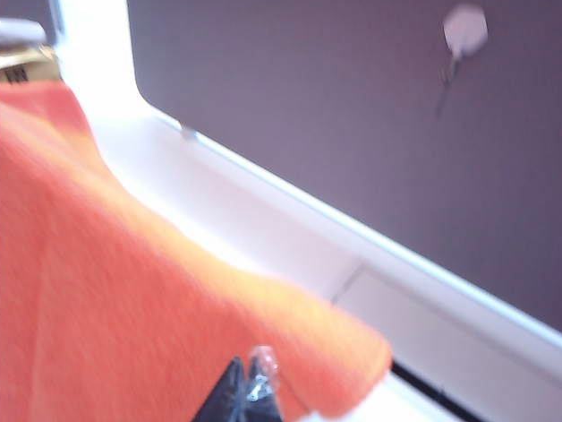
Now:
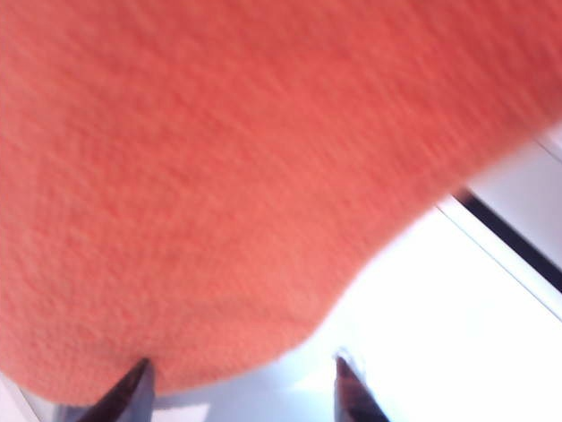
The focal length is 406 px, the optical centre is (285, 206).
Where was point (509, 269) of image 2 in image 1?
[398, 396]
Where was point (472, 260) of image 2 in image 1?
[373, 395]
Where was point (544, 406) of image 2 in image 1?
out of view
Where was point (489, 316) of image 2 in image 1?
out of view
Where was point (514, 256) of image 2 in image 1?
[400, 385]
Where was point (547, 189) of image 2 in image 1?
[416, 327]
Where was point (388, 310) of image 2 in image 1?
out of view
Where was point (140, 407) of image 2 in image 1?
on the gripper
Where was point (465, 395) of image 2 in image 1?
out of view
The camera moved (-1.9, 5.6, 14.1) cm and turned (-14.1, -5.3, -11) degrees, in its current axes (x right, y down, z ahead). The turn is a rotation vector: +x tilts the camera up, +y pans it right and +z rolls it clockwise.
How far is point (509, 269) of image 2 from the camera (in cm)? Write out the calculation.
Match in image 1: (398, 396)
Lens distortion: small
Corrected for the turn = (398, 396) rotated by (14.1, 5.3, 11) degrees = (401, 308)
Disparity in x = 401 - 509 = -108 px
Pixels from centre = 401 - 285 = 116 px
Depth = (focal length × move right - pixels from centre × move ahead) / disparity = (406 × (-1.9) - 116 × 14.1) / (-108) = (-771.4 - 1635.6) / (-108) = -2407 / (-108) = 22.3 cm
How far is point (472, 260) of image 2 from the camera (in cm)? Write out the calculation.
Match in image 1: (373, 395)
Lens distortion: small
Corrected for the turn = (373, 395) rotated by (14.1, 5.3, 11) degrees = (378, 302)
Disparity in x = 378 - 472 = -94 px
Pixels from centre = 378 - 285 = 93 px
Depth = (focal length × move right - pixels from centre × move ahead) / disparity = (406 × (-1.9) - 93 × 14.1) / (-94) = (-771.4 - 1311.3) / (-94) = -2082.7 / (-94) = 22.2 cm
